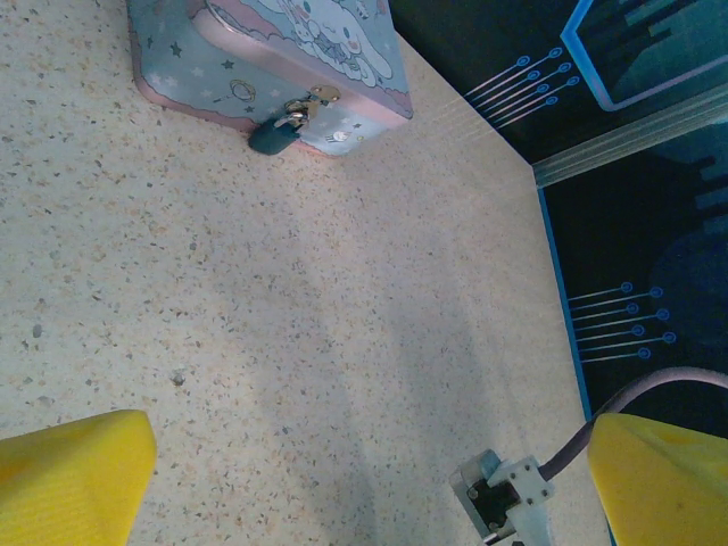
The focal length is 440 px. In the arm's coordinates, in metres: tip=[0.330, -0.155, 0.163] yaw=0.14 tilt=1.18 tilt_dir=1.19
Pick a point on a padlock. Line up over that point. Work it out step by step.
Padlock: pixel (274, 135)
Spot straight below the gripper: (90, 459)
Offset right in the image ~ 0.051 m
Offset up in the image ~ 0.196 m
Image right, in the arm's axes = (cos(yaw), sin(yaw)) = (cos(0.14), sin(0.14)) = (0.990, 0.140)
Image up, in the arm's axes = (-sin(yaw), cos(yaw)) = (-0.140, 0.990)
Move = offset right * image right + offset up * image up = 0.051 * (0.990, 0.140) + 0.196 * (-0.140, 0.990) = (0.023, 0.201) m
Goal = tip + move = (0.330, -0.155) + (0.023, 0.201) = (0.353, 0.046) m
Length of the move = sqrt(0.023**2 + 0.201**2) = 0.202 m
Lined up before the move (within 0.02 m)? 0.202 >= 0.02, so no
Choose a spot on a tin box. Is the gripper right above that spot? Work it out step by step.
Tin box: pixel (274, 47)
Spot straight below the gripper: (90, 459)
Offset right in the image ~ 0.007 m
Offset up in the image ~ 0.192 m
Image right, in the arm's axes = (cos(yaw), sin(yaw)) = (cos(0.14), sin(0.14)) = (0.990, 0.140)
Image up, in the arm's axes = (-sin(yaw), cos(yaw)) = (-0.140, 0.990)
Move = offset right * image right + offset up * image up = 0.007 * (0.990, 0.140) + 0.192 * (-0.140, 0.990) = (-0.020, 0.191) m
Goal = tip + move = (0.330, -0.155) + (-0.020, 0.191) = (0.310, 0.036) m
Length of the move = sqrt((-0.020)**2 + 0.191**2) = 0.192 m
Lined up (within 0.02 m)? 0.192 >= 0.02, so no
